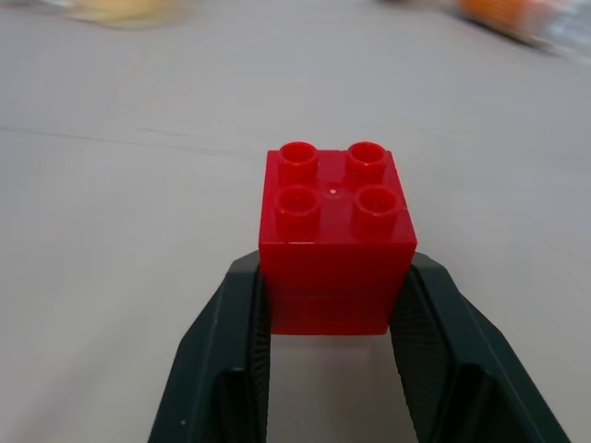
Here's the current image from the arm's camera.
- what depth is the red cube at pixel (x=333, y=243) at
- It's about 70 mm away.
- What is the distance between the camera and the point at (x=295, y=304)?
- 83 mm or so.
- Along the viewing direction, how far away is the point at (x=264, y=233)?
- Depth: 72 mm.
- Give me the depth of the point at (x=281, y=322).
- The camera is 88 mm from the point at (x=281, y=322).
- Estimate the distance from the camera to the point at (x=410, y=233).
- Roughly 71 mm from the viewpoint.
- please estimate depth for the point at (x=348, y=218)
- Its depth is about 74 mm.
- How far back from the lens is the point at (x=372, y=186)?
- 74 mm from the camera.
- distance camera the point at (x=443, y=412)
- Estimated at 63 mm.
